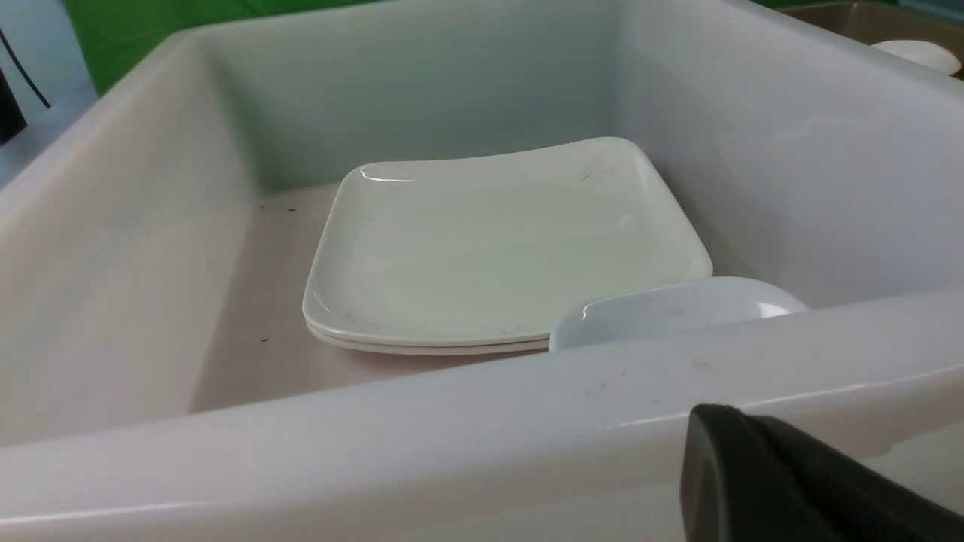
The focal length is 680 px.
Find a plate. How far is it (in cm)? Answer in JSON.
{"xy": [498, 240], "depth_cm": 46.7}
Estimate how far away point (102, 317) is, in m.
0.320
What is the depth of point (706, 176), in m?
0.452
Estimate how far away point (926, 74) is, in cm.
28.3
